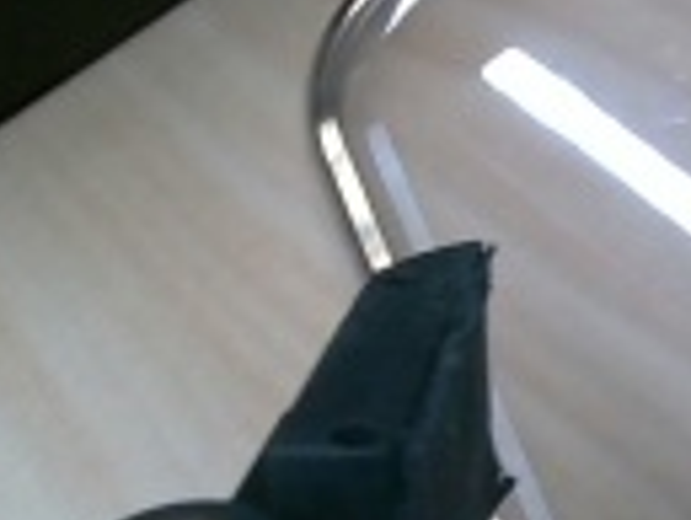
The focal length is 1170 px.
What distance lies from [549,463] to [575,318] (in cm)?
2.0

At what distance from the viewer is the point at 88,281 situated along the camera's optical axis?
0.180 metres

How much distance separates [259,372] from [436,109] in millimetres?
47

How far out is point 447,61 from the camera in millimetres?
182

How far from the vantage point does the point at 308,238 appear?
0.172m

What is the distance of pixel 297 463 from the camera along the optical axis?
0.230ft

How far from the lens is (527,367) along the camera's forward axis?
0.489 feet

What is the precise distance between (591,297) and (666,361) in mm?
14

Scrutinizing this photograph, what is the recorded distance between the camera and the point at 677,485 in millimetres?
134

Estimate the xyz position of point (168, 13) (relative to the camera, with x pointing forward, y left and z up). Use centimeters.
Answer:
(20.7, 2.8, 4.1)

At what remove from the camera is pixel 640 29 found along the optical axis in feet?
0.567

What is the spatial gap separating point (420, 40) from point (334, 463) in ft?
0.413

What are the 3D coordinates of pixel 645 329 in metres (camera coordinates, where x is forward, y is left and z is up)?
(0.146, -0.038, -0.009)

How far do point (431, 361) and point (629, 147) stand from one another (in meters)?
0.093

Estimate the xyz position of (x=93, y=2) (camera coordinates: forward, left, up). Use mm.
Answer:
(198, 38, 41)

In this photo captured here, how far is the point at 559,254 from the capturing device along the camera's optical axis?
0.512 feet

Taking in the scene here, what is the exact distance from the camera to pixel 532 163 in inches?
6.54
